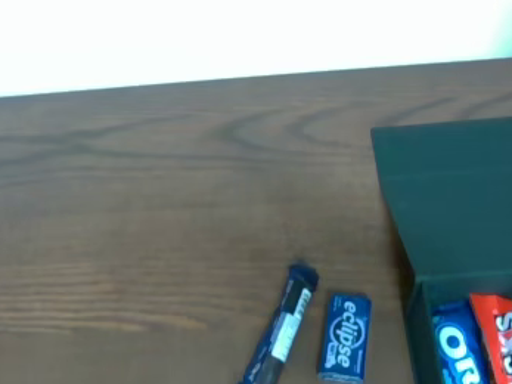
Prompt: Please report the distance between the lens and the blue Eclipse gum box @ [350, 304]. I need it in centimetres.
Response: 44.6

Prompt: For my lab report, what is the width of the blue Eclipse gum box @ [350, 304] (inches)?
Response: 1.4

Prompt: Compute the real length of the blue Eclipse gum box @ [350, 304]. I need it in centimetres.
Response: 8.0

